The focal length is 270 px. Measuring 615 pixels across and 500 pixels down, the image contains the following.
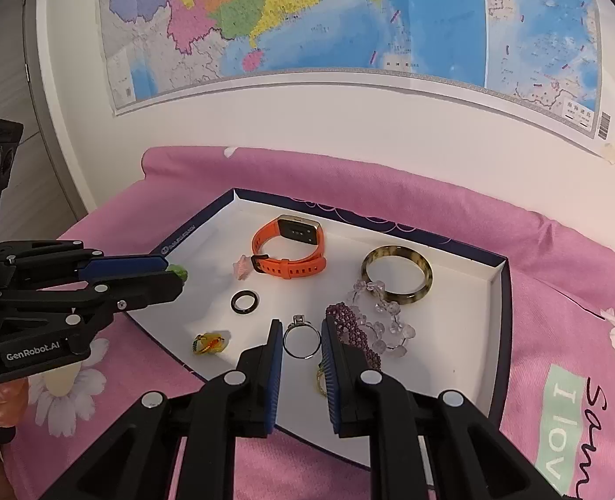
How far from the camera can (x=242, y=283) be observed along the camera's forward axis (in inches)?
8.98

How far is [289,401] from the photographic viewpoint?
14.9 centimetres

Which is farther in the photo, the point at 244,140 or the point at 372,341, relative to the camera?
the point at 244,140

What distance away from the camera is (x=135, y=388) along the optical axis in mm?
153

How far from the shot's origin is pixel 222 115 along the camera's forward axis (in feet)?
1.21

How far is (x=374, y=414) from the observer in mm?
64

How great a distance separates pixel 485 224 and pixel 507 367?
0.17 metres

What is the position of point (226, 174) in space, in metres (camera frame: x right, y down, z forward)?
(-0.125, -0.118, 0.393)

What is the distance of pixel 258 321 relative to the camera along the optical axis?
0.648 feet

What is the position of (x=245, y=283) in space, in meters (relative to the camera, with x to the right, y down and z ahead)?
(-0.054, 0.029, 0.228)

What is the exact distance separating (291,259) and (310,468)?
17.4cm

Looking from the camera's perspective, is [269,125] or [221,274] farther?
[269,125]

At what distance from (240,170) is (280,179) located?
7.2 cm

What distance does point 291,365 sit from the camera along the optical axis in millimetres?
169

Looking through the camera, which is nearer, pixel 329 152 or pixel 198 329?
pixel 198 329

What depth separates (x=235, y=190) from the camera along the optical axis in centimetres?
30.4

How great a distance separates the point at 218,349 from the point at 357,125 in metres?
0.27
